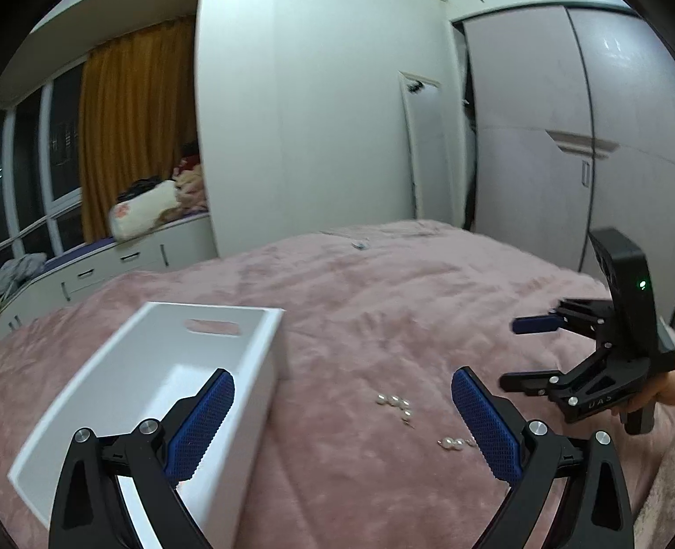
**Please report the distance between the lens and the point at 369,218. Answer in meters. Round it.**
around 1.58 meters

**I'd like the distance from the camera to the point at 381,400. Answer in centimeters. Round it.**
around 28 centimeters

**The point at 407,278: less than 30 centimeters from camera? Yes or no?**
no

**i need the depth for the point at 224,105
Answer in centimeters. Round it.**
around 98 centimeters

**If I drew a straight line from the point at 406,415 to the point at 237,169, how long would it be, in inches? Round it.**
around 47 inches

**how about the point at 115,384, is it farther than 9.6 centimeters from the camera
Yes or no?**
yes

